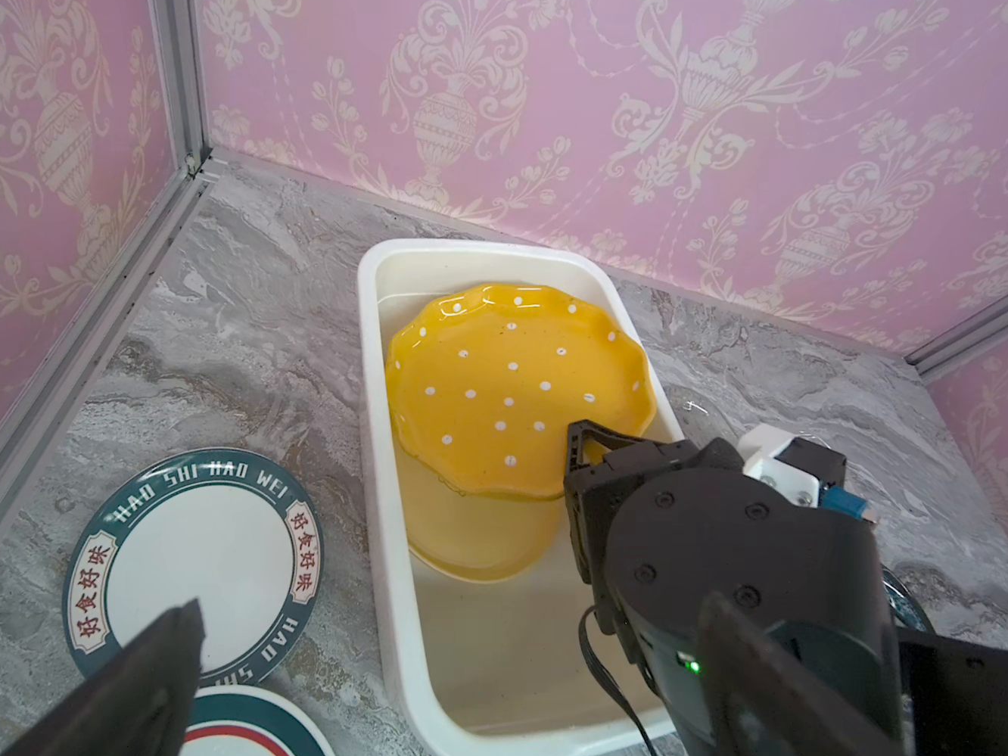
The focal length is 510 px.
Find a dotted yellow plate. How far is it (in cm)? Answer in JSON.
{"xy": [511, 360], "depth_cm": 39.9}
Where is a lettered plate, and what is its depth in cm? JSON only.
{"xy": [204, 530], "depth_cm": 42.1}
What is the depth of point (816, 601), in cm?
12.9
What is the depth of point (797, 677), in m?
0.07
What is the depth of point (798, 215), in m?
0.70
